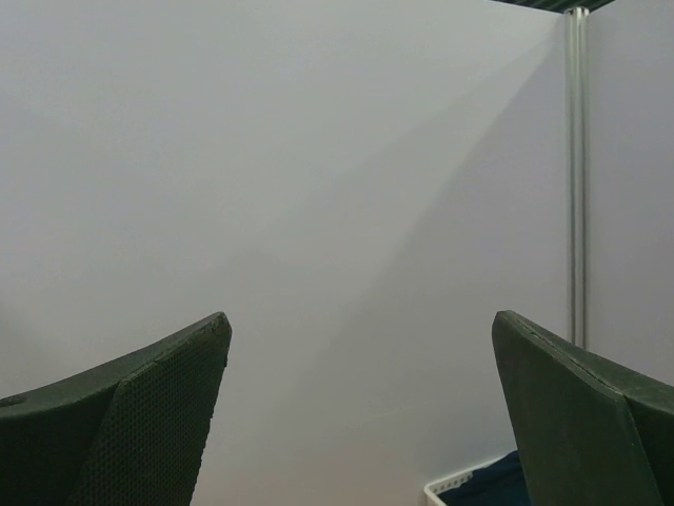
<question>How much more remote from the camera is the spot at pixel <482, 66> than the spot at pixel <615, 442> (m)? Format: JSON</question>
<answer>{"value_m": 0.706}</answer>
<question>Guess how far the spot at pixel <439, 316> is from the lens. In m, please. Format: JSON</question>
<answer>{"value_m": 0.778}</answer>
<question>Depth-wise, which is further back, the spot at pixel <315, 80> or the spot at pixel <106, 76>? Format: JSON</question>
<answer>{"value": "spot at pixel <315, 80>"}</answer>
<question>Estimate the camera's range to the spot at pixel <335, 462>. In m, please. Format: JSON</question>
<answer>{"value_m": 0.719}</answer>
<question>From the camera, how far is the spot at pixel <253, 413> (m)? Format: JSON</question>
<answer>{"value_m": 0.666}</answer>
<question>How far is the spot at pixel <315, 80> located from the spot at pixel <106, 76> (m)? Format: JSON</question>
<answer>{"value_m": 0.270}</answer>
